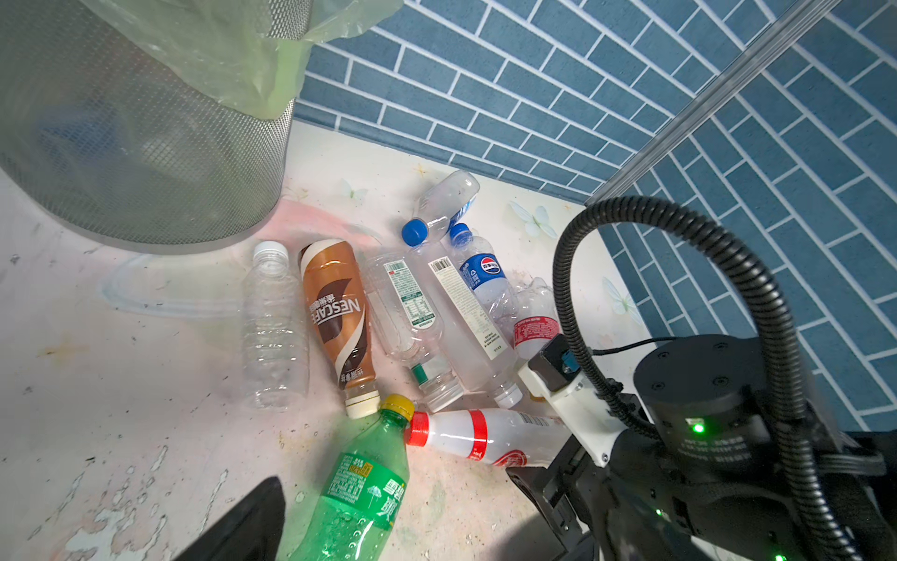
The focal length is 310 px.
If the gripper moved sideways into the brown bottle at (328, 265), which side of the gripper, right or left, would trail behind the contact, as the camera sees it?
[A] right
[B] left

[A] right

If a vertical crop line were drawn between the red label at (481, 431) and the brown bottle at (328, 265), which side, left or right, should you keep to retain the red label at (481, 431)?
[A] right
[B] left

[A] right

